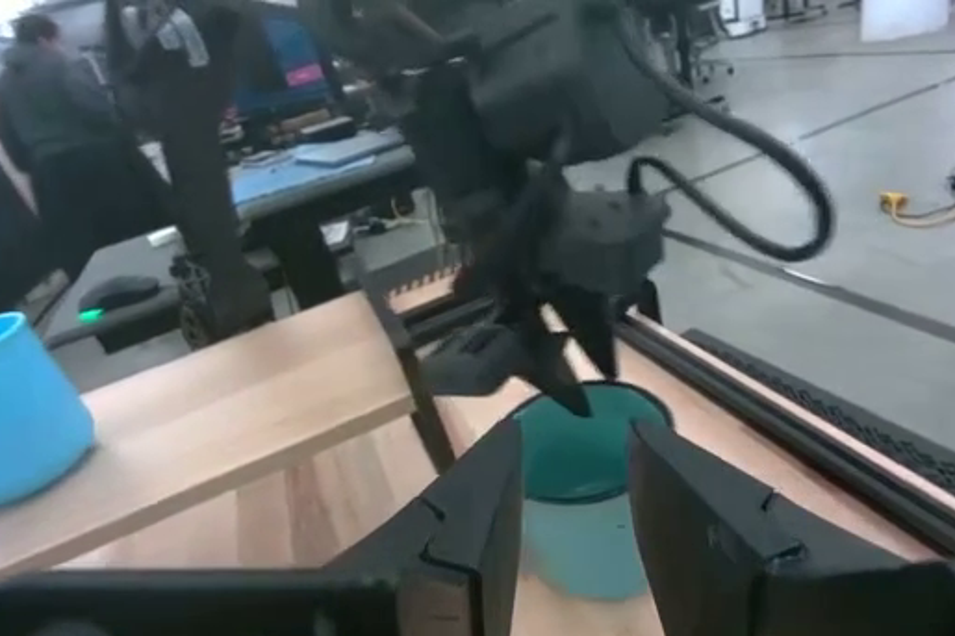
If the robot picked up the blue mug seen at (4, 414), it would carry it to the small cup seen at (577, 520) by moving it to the right in the frame.
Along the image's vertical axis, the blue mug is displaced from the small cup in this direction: up.
